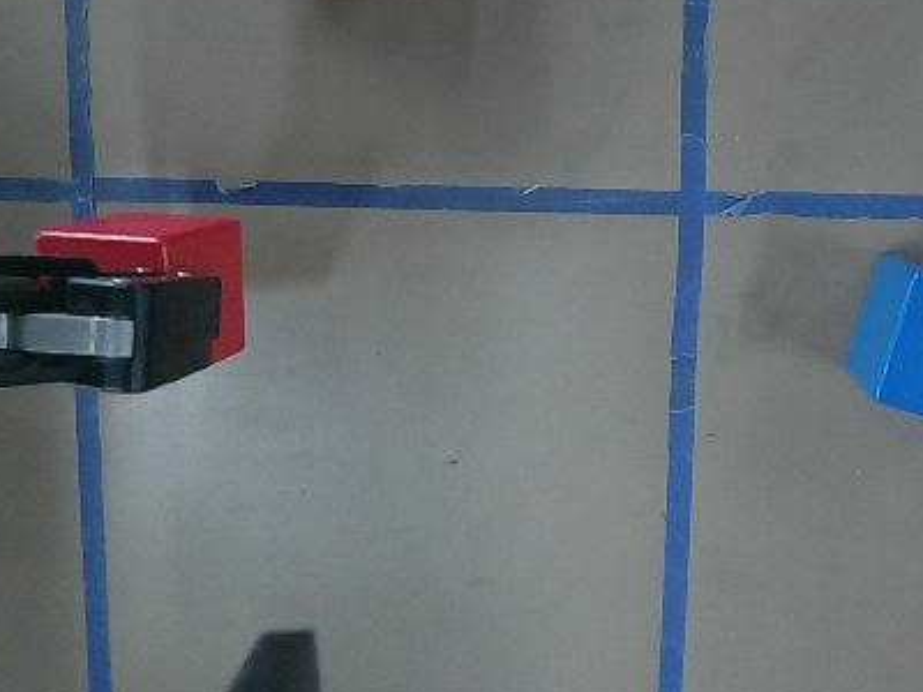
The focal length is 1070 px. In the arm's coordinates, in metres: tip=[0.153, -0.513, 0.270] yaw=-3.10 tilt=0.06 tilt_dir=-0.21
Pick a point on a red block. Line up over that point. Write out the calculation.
Red block: pixel (121, 241)
Where the gripper would land: (628, 353)
Offset right in the picture ≈ -0.165 m
Offset up in the picture ≈ 0.054 m
Picture right, in the arm's axes = (cos(yaw), sin(yaw)) = (cos(-3.10), sin(-3.10)) = (-0.999, -0.042)
Picture up, in the arm's axes = (-sin(yaw), cos(yaw)) = (0.042, -0.999)
Move = offset right * picture right + offset up * picture up = -0.165 * (-0.999, -0.042) + 0.054 * (0.042, -0.999) = (0.167, -0.047) m
New position = tip + move = (0.153, -0.513) + (0.167, -0.047) = (0.320, -0.560) m
Distance to move = sqrt(0.167^2 + (-0.047)^2) = 0.173 m
Lined up to begin with (within 0.02 m)? 0.173 >= 0.02, so no
